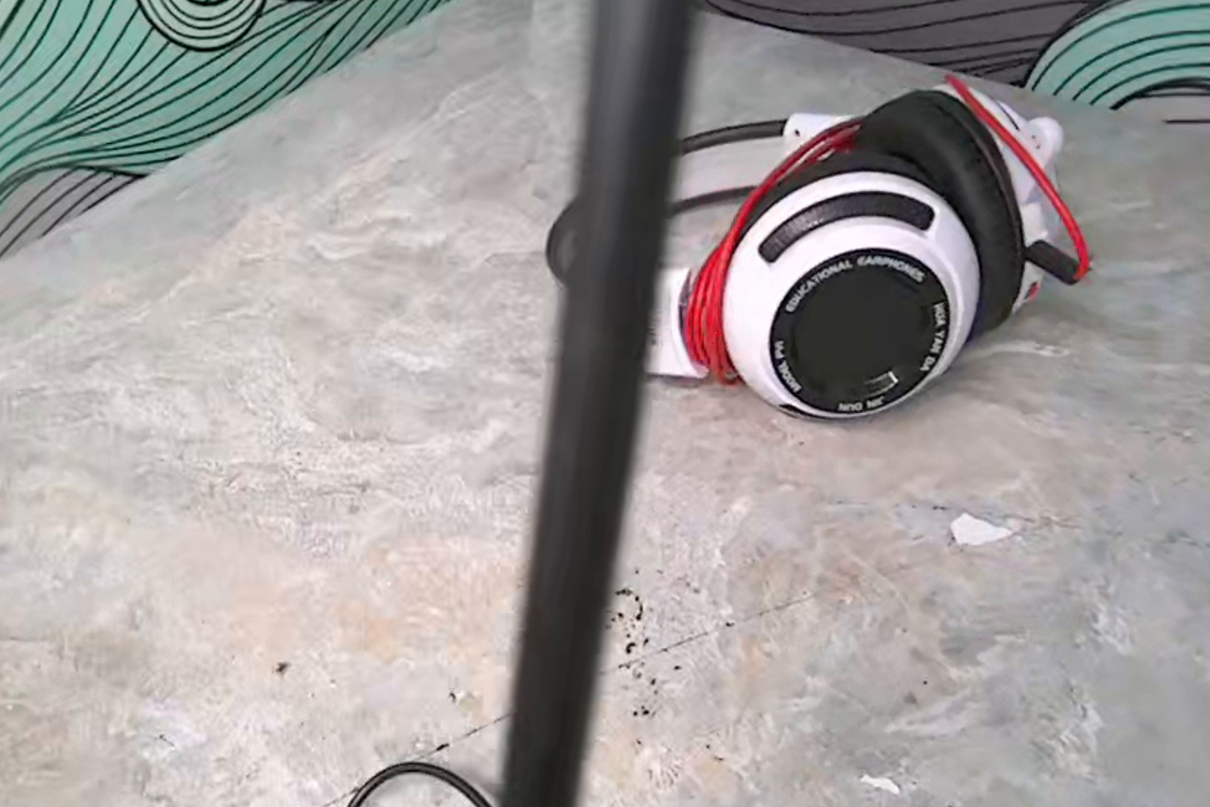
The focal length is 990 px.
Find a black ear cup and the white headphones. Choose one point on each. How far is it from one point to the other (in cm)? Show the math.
Black ear cup: at (922, 124), depth ≈ 40.3 cm
White headphones: at (903, 222), depth ≈ 37.1 cm
Difference across the image ≈ 5.0 cm
Depth difference = 40.3 − 37.1 = 3.2 cm
Distance = √(difference across the image² + depth difference²) = √(5.0² + 3.2²) = 5.9 cm
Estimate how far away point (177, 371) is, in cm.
53.0
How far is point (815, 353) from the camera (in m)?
0.391
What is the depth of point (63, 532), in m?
0.460
